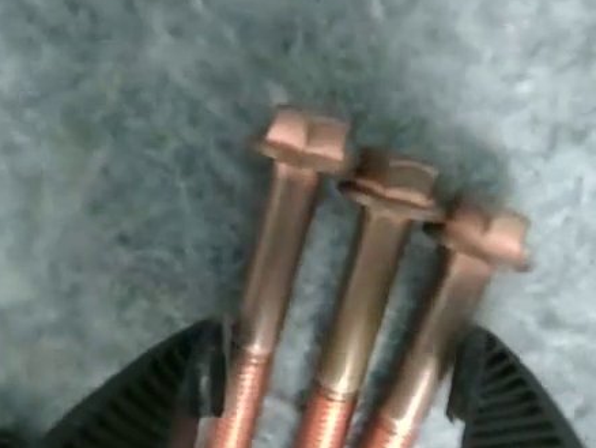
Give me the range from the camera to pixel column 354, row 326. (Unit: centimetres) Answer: 11.9 cm
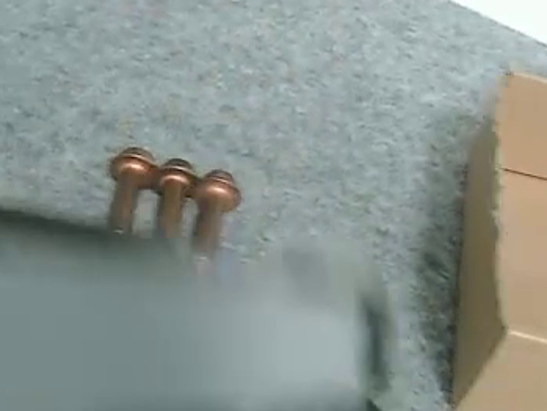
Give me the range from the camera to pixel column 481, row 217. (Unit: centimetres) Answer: 27.2 cm
